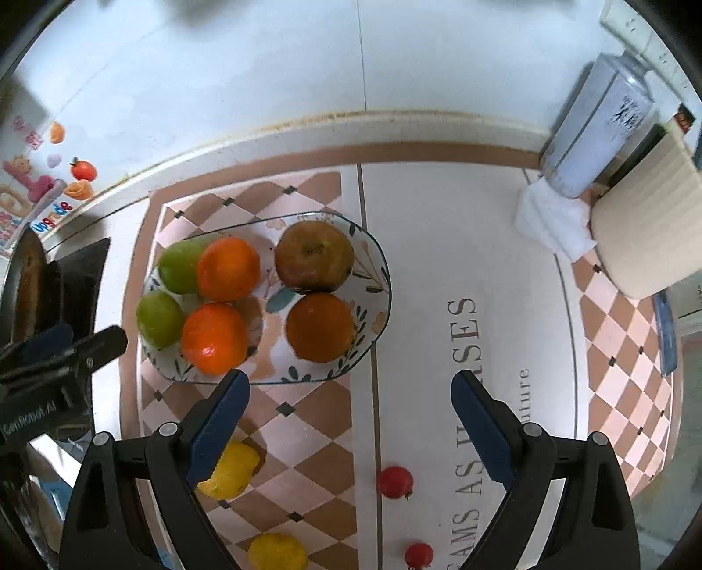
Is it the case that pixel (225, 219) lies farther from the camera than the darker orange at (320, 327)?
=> yes
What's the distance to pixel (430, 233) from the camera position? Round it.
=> 0.27 m
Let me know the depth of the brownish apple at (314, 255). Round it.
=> 0.20 m
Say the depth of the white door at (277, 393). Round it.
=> I'd need a view that shows the white door, and this one doesn't.
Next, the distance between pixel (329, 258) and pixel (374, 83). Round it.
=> 0.21 m
